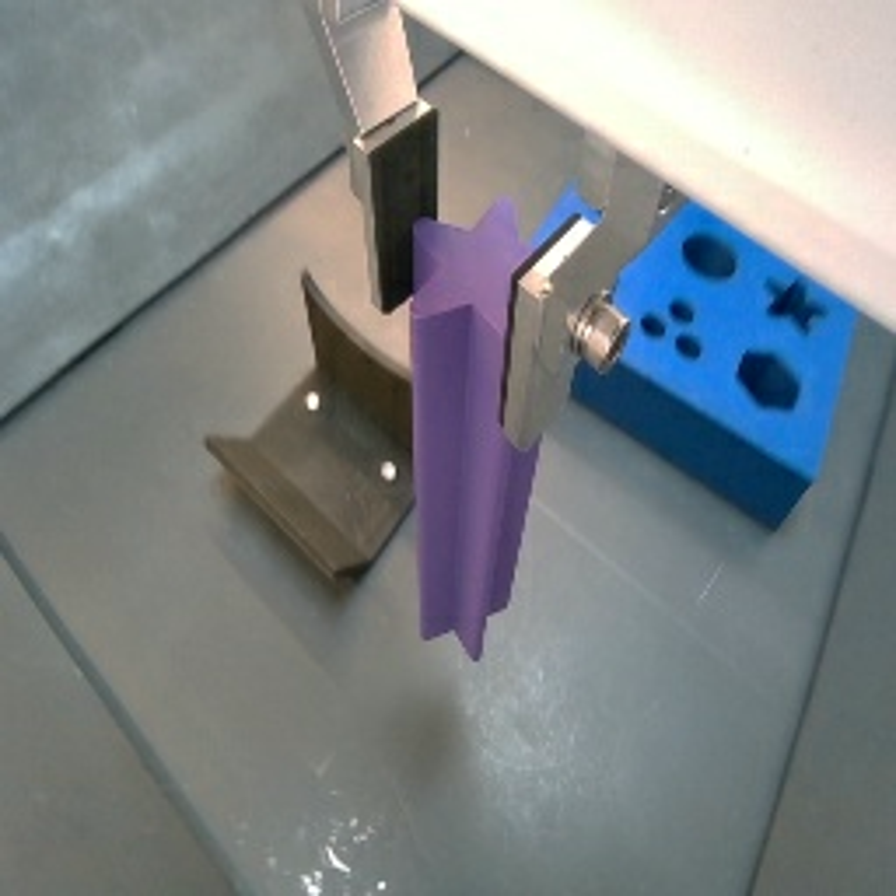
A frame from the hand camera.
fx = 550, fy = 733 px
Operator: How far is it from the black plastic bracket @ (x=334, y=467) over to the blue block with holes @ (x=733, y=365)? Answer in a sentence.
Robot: The actual distance between the black plastic bracket @ (x=334, y=467) and the blue block with holes @ (x=733, y=365) is close to 0.283 m.
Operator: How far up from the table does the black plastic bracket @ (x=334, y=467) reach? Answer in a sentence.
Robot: In this pose, the height of the black plastic bracket @ (x=334, y=467) is 0.053 m.
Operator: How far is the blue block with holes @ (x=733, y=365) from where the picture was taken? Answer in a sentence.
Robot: The distance between the lens and the blue block with holes @ (x=733, y=365) is 0.376 m.
